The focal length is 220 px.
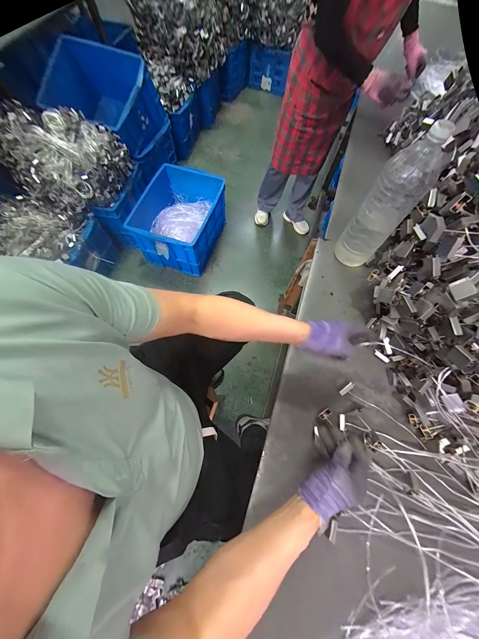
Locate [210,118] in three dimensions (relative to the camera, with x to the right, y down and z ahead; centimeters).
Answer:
(-23.3, -160.5, 176.3)

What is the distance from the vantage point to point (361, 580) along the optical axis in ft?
1.37

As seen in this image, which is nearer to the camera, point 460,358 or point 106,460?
point 106,460

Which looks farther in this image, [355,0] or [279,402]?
[355,0]

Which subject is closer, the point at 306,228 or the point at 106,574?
the point at 106,574

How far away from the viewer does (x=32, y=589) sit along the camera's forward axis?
0.13 metres

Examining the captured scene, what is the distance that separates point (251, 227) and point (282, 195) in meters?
0.29

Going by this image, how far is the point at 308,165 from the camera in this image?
4.017ft

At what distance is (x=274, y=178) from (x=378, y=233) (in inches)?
41.33

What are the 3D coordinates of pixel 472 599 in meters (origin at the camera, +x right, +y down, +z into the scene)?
(0.401, 0.481, 0.380)

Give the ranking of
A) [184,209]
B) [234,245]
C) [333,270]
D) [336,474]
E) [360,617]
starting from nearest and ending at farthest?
[336,474] < [360,617] < [333,270] < [184,209] < [234,245]

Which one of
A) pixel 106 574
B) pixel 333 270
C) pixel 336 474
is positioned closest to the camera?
pixel 106 574

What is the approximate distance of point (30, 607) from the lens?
0.424 ft

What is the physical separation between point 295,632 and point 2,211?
181.7 centimetres

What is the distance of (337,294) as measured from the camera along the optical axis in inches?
23.53

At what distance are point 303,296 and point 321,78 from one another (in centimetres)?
91.3

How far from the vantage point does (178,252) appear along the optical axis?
1248 mm

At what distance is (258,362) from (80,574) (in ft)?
3.80

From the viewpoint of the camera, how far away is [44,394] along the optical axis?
16.9 centimetres

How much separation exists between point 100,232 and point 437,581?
68.63 inches

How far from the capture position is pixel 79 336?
0.693ft

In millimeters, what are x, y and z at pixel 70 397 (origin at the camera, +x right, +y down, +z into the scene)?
(-141, 65, 183)

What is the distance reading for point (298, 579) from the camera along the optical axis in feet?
1.50
